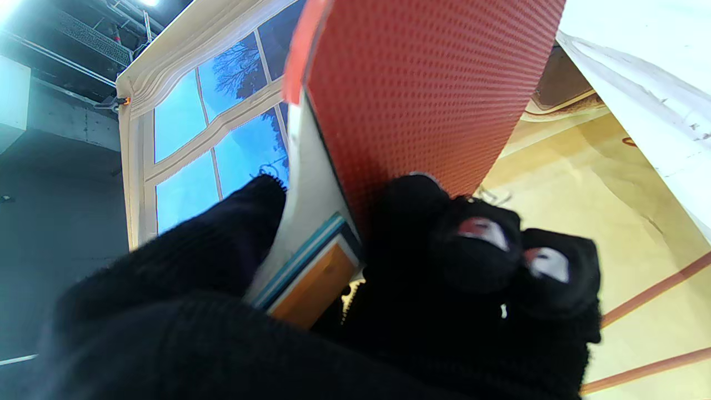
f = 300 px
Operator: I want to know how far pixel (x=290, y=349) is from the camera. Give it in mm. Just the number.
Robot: 52
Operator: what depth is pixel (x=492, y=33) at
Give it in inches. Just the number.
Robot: 4.3
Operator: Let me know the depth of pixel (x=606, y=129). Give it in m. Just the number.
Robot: 0.429
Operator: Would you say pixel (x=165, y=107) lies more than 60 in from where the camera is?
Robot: Nope.
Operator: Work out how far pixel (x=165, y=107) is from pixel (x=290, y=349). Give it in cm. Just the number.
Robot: 102.5
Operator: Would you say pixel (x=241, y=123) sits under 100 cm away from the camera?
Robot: Yep.
